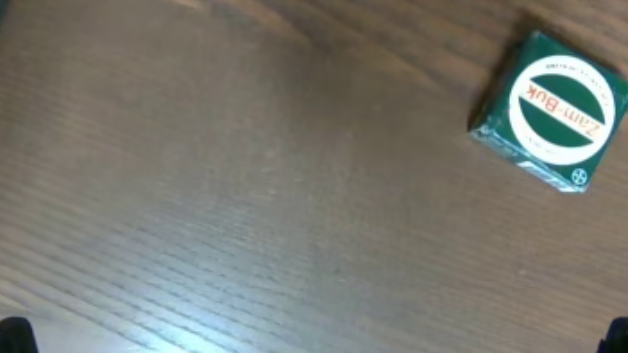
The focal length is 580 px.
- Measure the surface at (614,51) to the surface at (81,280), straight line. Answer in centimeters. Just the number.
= 31.8
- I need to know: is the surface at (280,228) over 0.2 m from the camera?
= Yes
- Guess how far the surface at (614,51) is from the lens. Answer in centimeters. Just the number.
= 32.5
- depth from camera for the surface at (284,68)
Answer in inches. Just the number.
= 12.4
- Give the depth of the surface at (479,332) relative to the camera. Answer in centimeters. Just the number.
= 31.7
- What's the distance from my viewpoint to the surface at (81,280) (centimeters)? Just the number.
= 30.7
